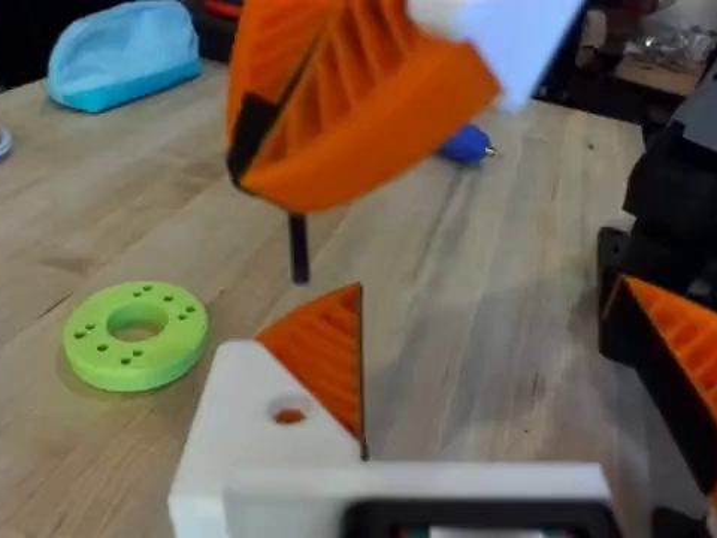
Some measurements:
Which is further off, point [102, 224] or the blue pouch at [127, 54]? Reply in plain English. It would be the blue pouch at [127, 54].
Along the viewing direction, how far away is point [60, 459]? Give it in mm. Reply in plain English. The depth is 293 mm.
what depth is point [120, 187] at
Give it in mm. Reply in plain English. About 516 mm from the camera.
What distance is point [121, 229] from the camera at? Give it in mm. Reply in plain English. That's 465 mm.
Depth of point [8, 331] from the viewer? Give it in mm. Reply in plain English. Close to 359 mm.
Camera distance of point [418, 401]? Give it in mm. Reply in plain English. Point [418, 401] sits about 360 mm away.
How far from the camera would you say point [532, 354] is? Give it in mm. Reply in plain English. Around 412 mm.
